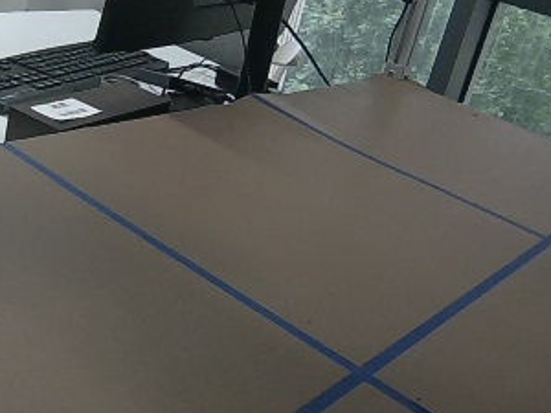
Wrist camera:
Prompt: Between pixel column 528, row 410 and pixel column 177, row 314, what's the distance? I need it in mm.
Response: 248 millimetres

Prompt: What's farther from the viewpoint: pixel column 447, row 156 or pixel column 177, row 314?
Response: Pixel column 447, row 156 lies farther out.

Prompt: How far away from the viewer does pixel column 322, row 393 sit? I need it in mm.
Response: Approximately 565 millimetres.

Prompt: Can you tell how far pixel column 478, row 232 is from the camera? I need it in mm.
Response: Close to 885 millimetres.

